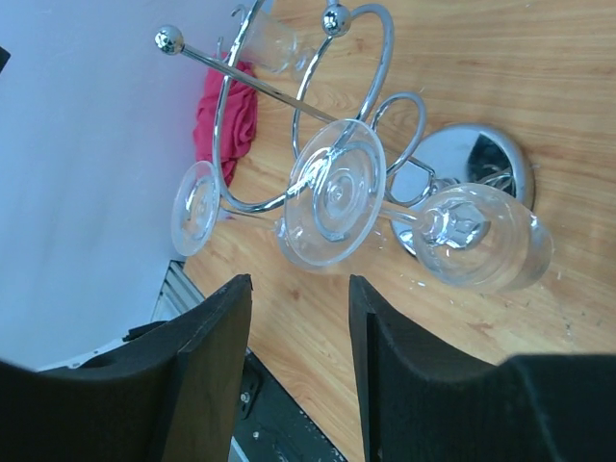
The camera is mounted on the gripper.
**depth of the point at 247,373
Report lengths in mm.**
The distance from the camera to the point at 247,373 is 596 mm.

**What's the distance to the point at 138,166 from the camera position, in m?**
From the lens, the point at 138,166 is about 0.784 m away.

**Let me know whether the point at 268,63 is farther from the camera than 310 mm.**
yes

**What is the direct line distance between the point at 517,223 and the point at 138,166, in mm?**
The segment joining the point at 517,223 and the point at 138,166 has a length of 713 mm.

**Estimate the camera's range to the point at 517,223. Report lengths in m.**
From where the picture was taken, the point at 517,223 is about 0.237 m away.

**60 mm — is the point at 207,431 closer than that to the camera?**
no

